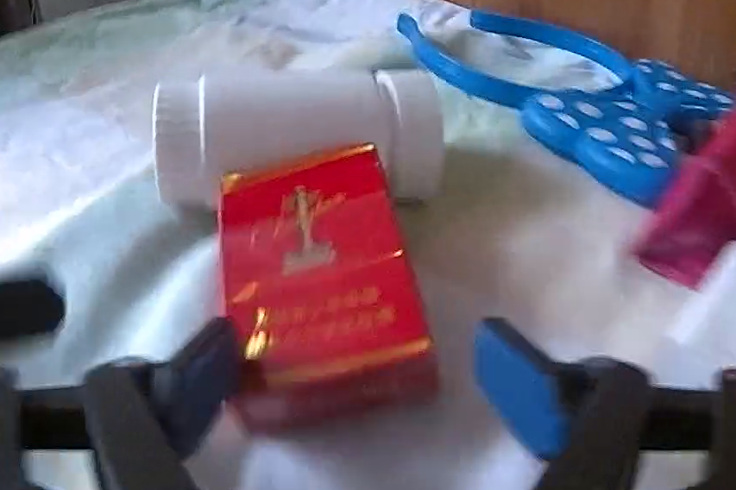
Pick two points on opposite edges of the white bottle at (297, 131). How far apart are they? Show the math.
Real span ≈ 10.1 cm
Opposite edges: (152, 138), (442, 126)
Span in the image = sqrt((442 - 152)^2 + (138 - 126)^2) = 290 px
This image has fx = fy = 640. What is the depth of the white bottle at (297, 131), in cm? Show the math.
Depth = focal length * real span / span in the image = 640 * 10.1 / 290 = 22.3 cm
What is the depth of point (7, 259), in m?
0.228
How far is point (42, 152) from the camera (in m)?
0.305
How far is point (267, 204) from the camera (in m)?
0.185
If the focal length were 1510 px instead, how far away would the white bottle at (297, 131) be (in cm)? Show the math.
Depth = focal length * real span / span in the image = 1510 * 10.1 / 290 = 52.6 cm
